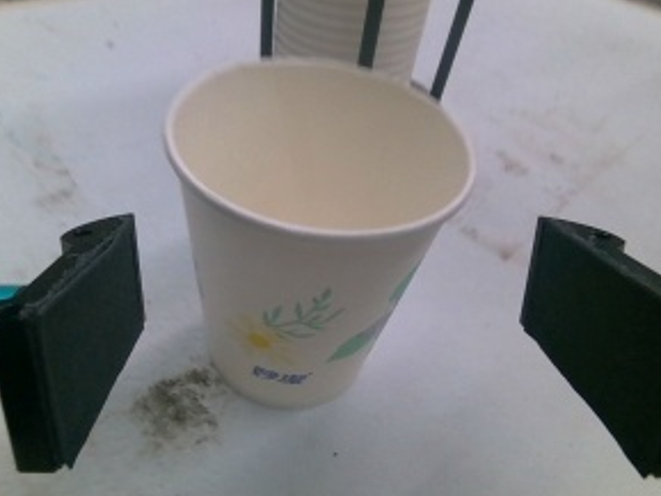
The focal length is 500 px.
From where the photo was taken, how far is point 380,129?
0.443 ft

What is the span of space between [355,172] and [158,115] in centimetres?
15.6

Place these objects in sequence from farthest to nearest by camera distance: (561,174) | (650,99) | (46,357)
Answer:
(650,99), (561,174), (46,357)

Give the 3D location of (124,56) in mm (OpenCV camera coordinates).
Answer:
(-130, -122, 299)

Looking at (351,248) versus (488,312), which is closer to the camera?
(351,248)

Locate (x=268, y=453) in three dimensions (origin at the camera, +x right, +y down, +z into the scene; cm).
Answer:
(-1.7, 5.6, 13.5)

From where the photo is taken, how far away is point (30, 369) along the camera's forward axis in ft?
0.205

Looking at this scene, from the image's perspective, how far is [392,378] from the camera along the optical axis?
16.1cm

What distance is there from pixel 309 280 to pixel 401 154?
0.050 m

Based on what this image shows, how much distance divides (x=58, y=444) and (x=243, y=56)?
0.298 metres

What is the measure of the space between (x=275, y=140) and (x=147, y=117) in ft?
0.469

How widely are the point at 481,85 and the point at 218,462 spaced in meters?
0.299

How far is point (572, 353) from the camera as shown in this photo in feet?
0.305

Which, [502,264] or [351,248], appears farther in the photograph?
[502,264]

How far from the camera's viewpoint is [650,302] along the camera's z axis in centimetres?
7.6

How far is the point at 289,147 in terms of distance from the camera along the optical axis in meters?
0.142

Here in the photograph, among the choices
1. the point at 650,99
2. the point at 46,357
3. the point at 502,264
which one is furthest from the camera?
the point at 650,99

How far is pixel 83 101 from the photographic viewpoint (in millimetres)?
252

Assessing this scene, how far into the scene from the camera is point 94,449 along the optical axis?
0.127m

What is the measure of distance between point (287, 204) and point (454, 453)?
8.7 centimetres

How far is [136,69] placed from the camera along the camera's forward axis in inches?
11.34

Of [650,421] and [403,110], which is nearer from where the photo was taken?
[650,421]

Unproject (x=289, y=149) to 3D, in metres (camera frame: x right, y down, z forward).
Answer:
(-0.012, -0.028, 0.142)
